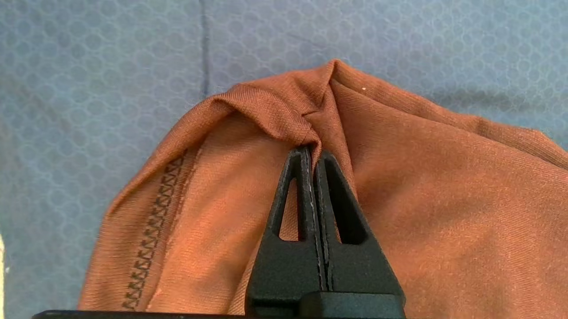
Q1. need distance pixel column 540, row 259 to the brown garment seen at column 443, row 185
A1. Approximately 2.0 in.

Q2. The brown garment seen at column 443, row 185: less than 7 in from camera? (yes/no)
A2. Yes.

Q3. Please estimate how far pixel column 537, row 232 lies from pixel column 448, row 167.
A3. Approximately 1.7 in.

Q4. I'd like the distance from the camera to pixel column 165, row 162.
A4. Approximately 4.7 in.

Q5. Estimate the camera's range to pixel column 537, row 232.
A5. Approximately 4.5 in.

Q6. Quick one: depth of pixel column 448, row 167?
A6. Approximately 4.5 in.

Q7. the camera and pixel column 382, row 179 more than 7 in apart? (yes/no)
A7. No.

Q8. Depth reading at pixel column 65, row 199?
A8. Approximately 4.8 in.

